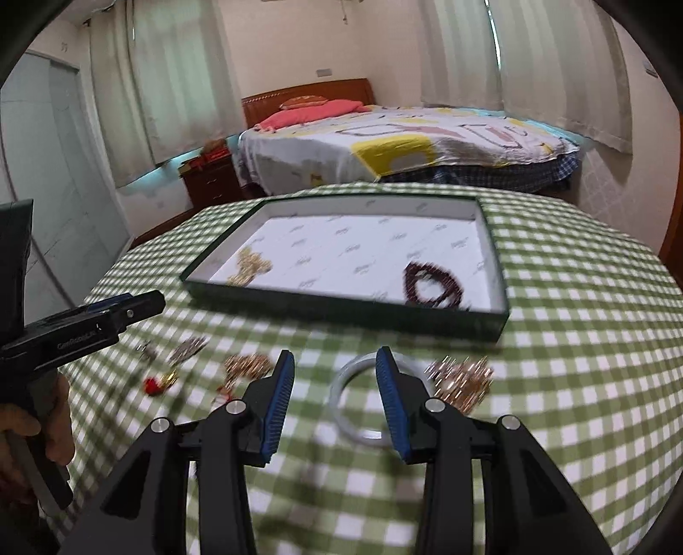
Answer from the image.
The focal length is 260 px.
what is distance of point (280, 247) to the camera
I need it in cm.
Point (280, 247) sits about 33.7 centimeters away.
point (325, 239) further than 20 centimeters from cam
yes
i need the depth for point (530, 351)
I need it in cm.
That's 15.8 centimeters.
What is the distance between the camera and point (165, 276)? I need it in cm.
Approximately 35.4 centimeters.
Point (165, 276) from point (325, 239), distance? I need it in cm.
26.0 centimeters or so.
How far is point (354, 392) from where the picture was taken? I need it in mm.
About 171 millimeters.
